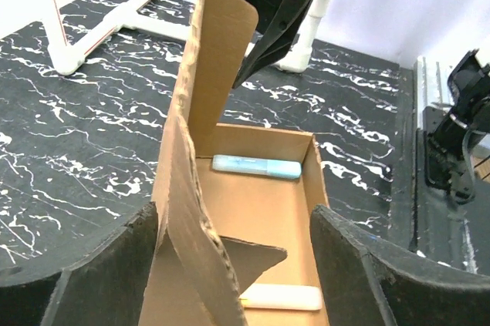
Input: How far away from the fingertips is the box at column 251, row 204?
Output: 0.274 m.
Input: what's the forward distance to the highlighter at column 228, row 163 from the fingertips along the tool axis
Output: 0.206 m.
